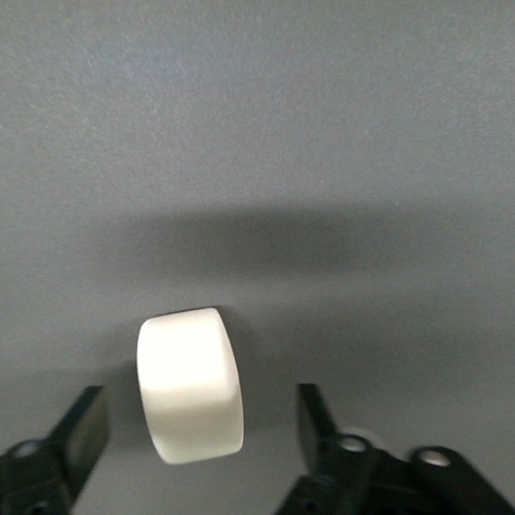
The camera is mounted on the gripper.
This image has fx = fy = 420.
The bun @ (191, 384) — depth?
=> ~5.7 inches
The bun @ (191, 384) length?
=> ~2.2 inches
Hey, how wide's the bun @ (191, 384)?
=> ~1.4 inches
